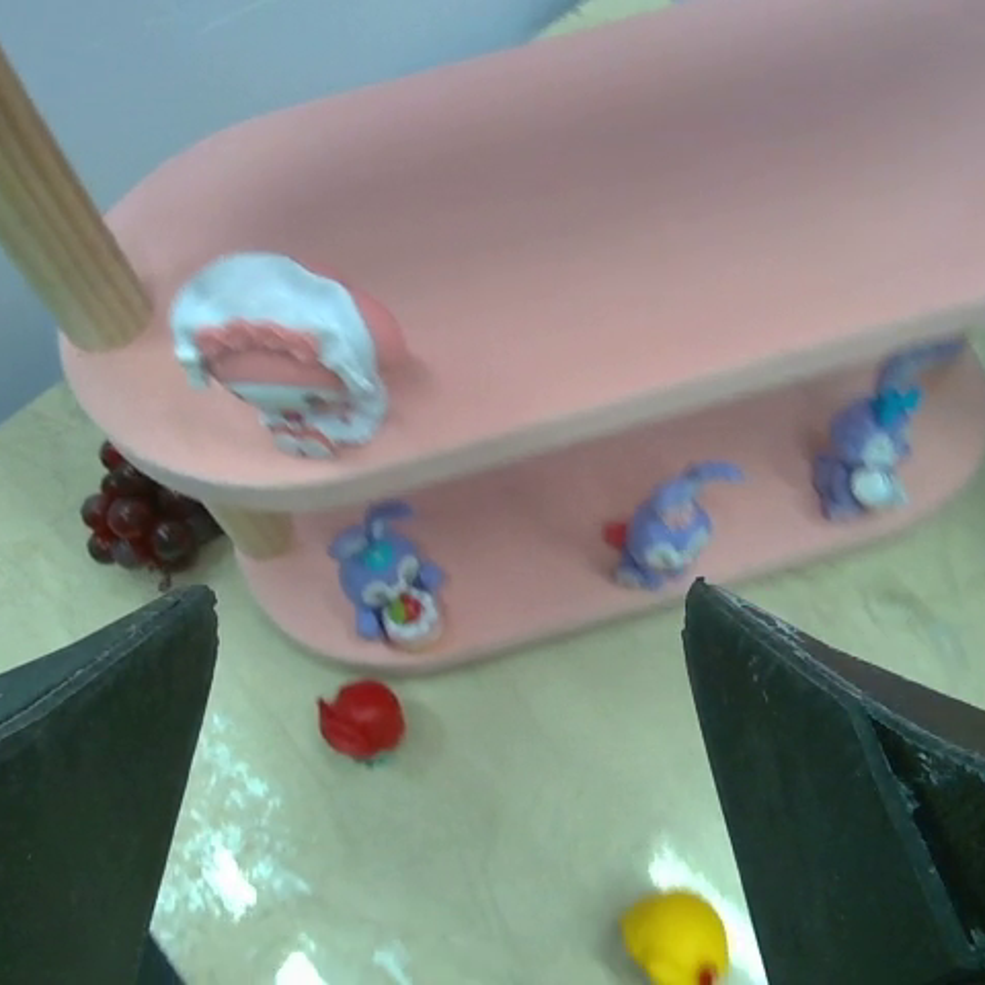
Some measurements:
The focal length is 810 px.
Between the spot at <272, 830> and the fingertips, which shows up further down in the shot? the spot at <272, 830>
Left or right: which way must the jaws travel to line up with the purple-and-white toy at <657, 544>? right
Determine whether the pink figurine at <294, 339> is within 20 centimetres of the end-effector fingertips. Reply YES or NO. YES
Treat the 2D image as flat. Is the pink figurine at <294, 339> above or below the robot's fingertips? above
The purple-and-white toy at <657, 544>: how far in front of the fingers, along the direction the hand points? approximately 12.0 centimetres
